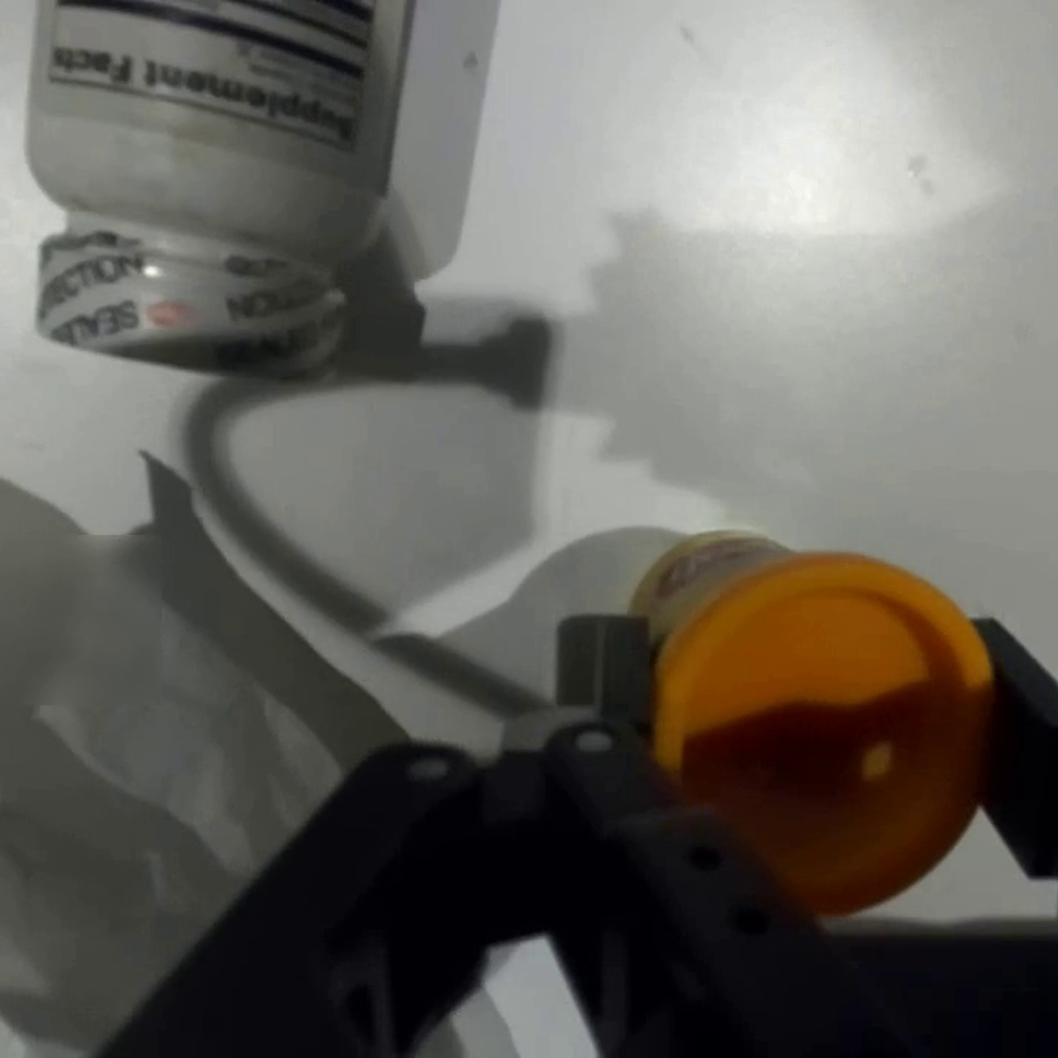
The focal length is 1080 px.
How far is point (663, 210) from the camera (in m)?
0.186
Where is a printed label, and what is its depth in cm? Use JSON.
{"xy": [253, 60], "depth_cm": 13.2}
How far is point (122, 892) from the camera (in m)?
0.143
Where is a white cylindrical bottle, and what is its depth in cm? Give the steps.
Pixel: (213, 105)
Edges: (41, 185), (385, 185)
Span in pixels = 385 - 41 = 344 px
True span: about 4.4 cm
Distance = focal length * true span / span in pixels = 1080 * 4.4 / 344 = 13.8 cm
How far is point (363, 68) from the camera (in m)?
0.141
